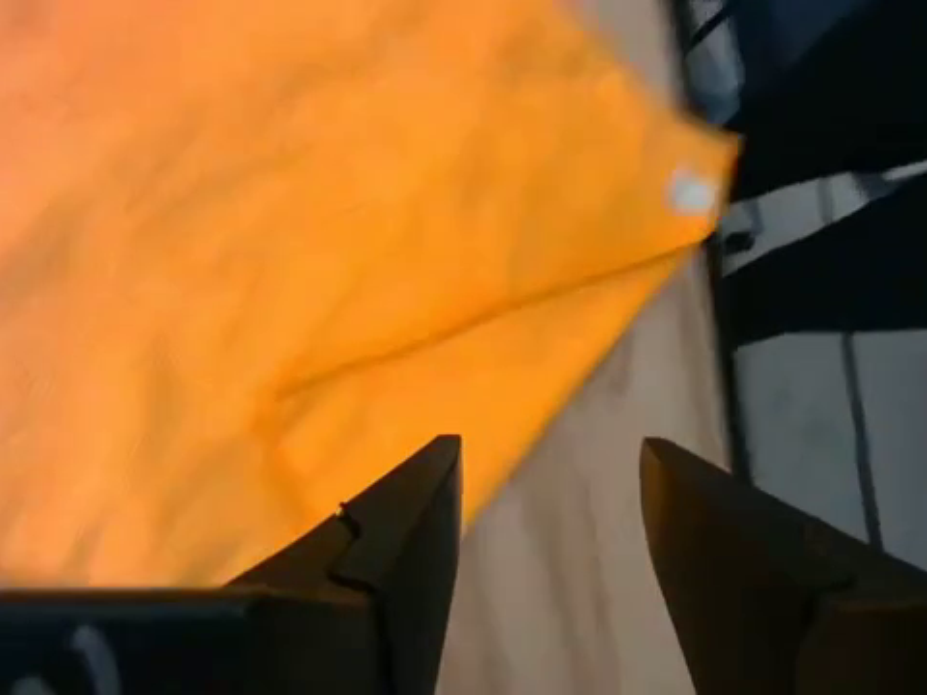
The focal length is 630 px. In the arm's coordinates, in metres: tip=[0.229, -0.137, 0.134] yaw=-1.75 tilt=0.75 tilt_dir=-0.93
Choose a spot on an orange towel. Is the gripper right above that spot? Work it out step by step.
Orange towel: at (203, 251)
Where the gripper would land: (323, 464)
Error right in the picture ≈ -0.044 m
Error up in the picture ≈ 0.068 m
Picture right, in the arm's axes = (cos(yaw), sin(yaw)) = (cos(-1.75), sin(-1.75)) = (-0.178, -0.984)
Picture up, in the arm's axes = (-sin(yaw), cos(yaw)) = (0.984, -0.178)
Move = error right × picture right + error up × picture up = -0.044 × (-0.178, -0.984) + 0.068 × (0.984, -0.178) = (0.075, 0.031) m
Goal = tip + move = (0.229, -0.137) + (0.075, 0.031) = (0.304, -0.106) m
Distance to move = √(0.075² + 0.031²) = 0.081 m
Lined up (within 0.02 m)? 0.081 ≥ 0.02, so no
